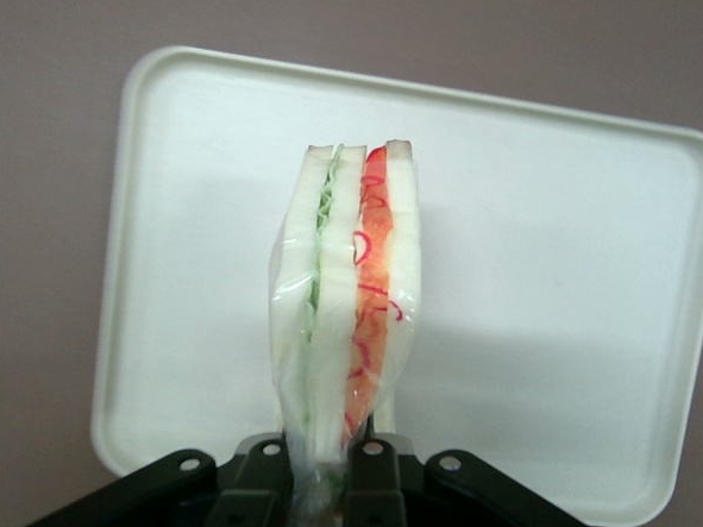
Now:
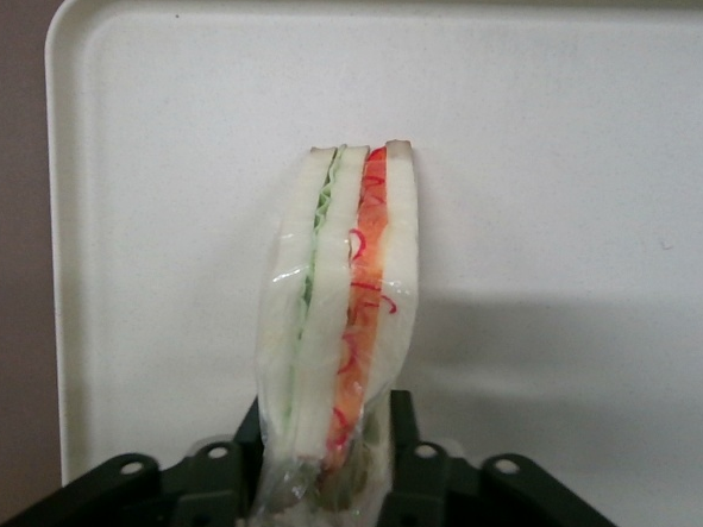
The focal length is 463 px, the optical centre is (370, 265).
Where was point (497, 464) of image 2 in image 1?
on the gripper
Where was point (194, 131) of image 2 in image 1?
[231, 163]
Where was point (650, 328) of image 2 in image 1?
[544, 340]
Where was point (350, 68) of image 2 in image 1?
[352, 132]
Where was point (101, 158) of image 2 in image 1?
[156, 175]
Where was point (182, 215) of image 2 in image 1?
[214, 224]
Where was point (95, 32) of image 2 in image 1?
[165, 82]
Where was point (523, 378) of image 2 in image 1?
[454, 369]
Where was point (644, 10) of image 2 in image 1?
[556, 120]
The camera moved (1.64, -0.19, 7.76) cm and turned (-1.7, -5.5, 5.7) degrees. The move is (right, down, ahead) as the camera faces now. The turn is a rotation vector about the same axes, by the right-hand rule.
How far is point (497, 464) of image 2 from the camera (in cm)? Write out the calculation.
In image 1: it moves with the camera, so can't triangulate
Depth ≈ 10.9 cm
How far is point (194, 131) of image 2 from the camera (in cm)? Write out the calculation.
In image 1: (231, 163)
Lens distortion: small
With the camera's turn undone = (231, 163) rotated by (1.7, 5.5, -5.7) degrees = (268, 163)
Parallax in x = 268 - 194 = 74 px
Pixels from centre = 268 - 370 = -102 px
Depth = (focal length × move right - pixels from centre × move ahead) / parallax = (463 × 1.64 - (-102) × 7.76) / 74 = (759.32 - (-791.52)) / 74 = 1550.84 / 74 = 21.0 cm
